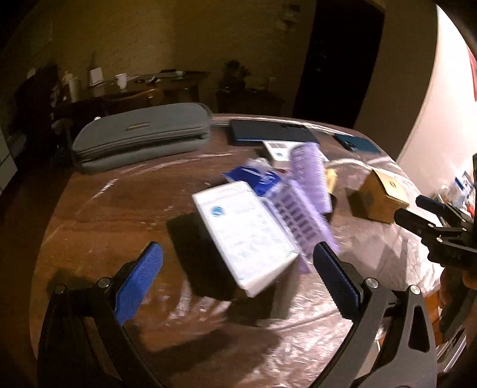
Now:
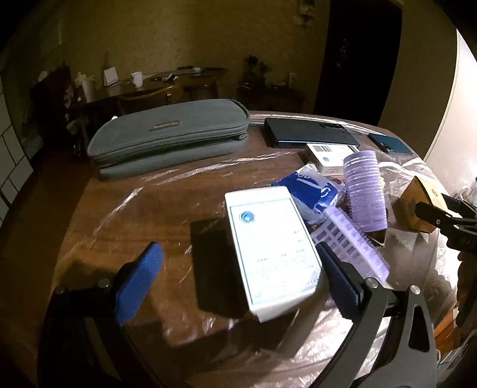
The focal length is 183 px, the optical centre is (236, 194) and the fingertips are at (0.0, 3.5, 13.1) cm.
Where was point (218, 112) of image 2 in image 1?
[185, 114]
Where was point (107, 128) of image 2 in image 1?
[89, 127]
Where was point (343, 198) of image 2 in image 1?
[287, 185]
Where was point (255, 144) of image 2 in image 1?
[217, 143]
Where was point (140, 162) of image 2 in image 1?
[116, 158]
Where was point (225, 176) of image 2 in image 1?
[187, 169]
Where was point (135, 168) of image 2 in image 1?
[111, 162]
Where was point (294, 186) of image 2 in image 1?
[240, 175]
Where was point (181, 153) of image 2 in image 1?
[150, 150]
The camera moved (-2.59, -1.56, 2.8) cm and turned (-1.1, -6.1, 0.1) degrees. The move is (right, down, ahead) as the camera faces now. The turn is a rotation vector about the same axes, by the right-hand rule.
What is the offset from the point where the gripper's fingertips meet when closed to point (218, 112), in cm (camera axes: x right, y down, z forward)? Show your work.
Match in image 1: (185, 114)
Lens distortion: too large to triangulate
Estimated depth ≈ 22.0 cm
Right of the camera ≈ -2.3 cm
Down from the camera ≈ -10.6 cm
Offset = (right, down, depth) - fingertips = (-2.3, -10.6, 22.0) - (0.0, 3.5, 13.1) = (-2.3, -14.1, 8.9) cm
Would closing now pinch that exact spot? no
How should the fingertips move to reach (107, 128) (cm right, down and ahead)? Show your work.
Match in image 1: (89, 127)
Lens distortion: too large to triangulate
Estimated depth ≈ 19.8 cm
Right of the camera ≈ -18.3 cm
Down from the camera ≈ -9.4 cm
Offset = (right, down, depth) - fingertips = (-18.3, -9.4, 19.8) - (0.0, 3.5, 13.1) = (-18.3, -12.9, 6.7) cm
Would closing now pinch that exact spot? no
